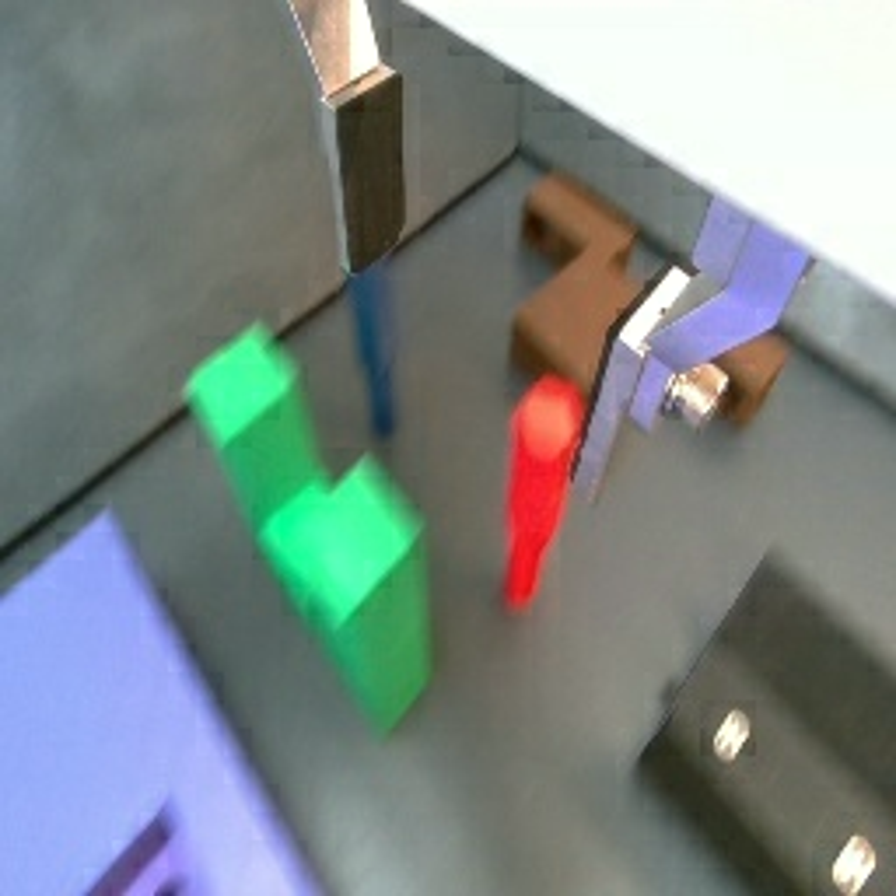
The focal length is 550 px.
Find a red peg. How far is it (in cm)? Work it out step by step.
Pixel: (547, 425)
Edge pixels: (508, 487), (563, 498)
Apparent span = √((563 − 508)² + (498 − 487)²) = 56 px
Real span ≈ 2.1 cm
Distance from the camera = focal length × real span ÷ apparent span = 550 × 2.1 ÷ 56 = 20.6 cm
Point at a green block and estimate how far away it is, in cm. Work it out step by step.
Pixel: (250, 404)
Edge pixels: (216, 449), (306, 402)
Apparent span = √((306 − 216)² + (449 − 402)²) = 102 px
Real span ≈ 3.6 cm
Distance from the camera = focal length × real span ÷ apparent span = 550 × 3.6 ÷ 102 = 19.4 cm
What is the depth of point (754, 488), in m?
0.299
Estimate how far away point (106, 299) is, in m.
0.302
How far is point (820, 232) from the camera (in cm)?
6.3
